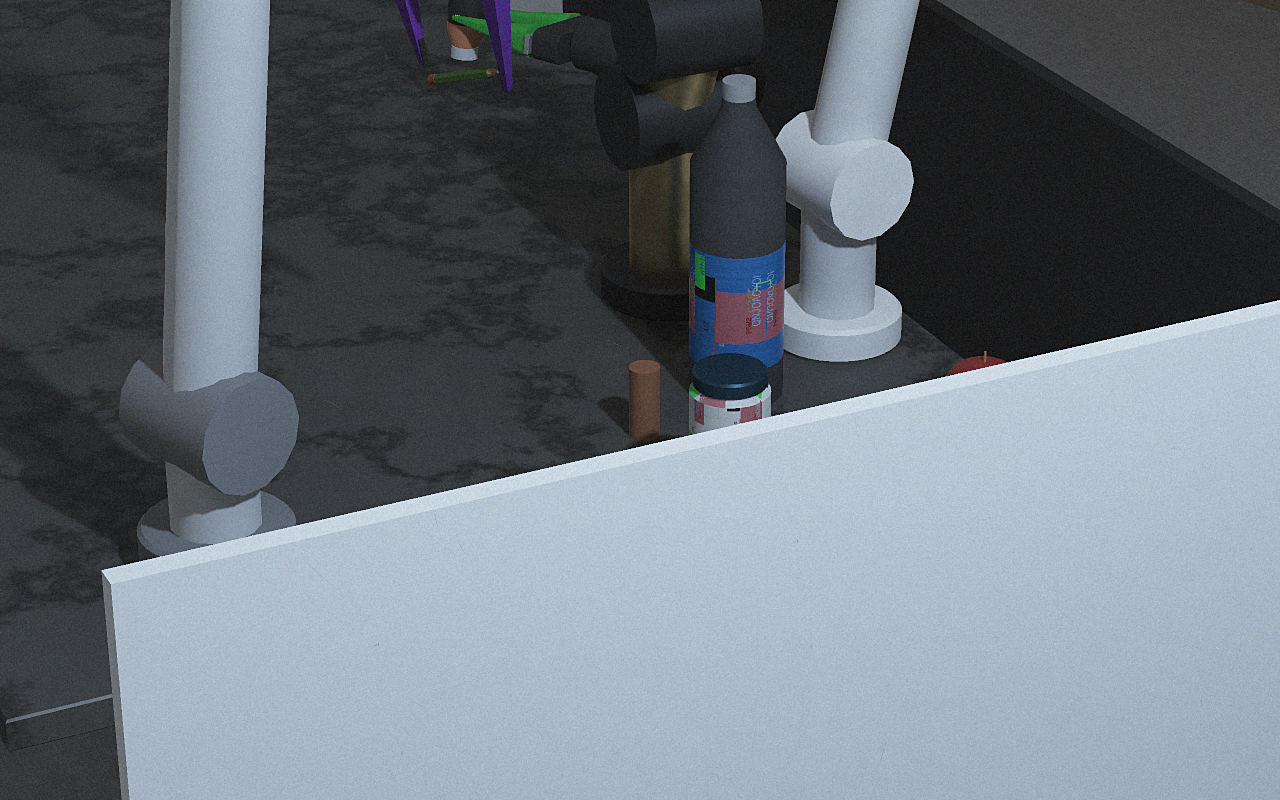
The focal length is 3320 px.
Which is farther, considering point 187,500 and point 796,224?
point 796,224

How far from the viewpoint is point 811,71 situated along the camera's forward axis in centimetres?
392.6

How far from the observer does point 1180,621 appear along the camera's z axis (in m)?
2.60

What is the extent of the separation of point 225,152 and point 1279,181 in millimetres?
3357

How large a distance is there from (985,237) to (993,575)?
3.892 ft

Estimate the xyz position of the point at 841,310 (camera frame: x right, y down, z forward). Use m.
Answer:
(0.192, -0.085, 3.167)

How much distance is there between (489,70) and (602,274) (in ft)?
1.57

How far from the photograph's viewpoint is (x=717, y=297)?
3031mm

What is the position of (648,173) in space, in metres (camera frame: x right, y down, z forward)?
(0.008, -0.219, 3.212)

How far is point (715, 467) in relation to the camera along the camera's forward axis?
7.649 feet

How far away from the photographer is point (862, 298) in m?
3.17

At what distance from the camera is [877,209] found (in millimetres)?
3115

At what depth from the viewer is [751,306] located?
303.2 cm

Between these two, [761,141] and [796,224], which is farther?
[796,224]

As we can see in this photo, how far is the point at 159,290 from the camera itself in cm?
331.8

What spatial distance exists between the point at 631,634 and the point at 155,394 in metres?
0.58

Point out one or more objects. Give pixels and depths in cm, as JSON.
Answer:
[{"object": "cylinder", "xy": [644, 400], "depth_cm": 300.7}, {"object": "bottle", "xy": [738, 236], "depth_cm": 299.9}]

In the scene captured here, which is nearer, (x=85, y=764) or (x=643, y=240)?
(x=643, y=240)
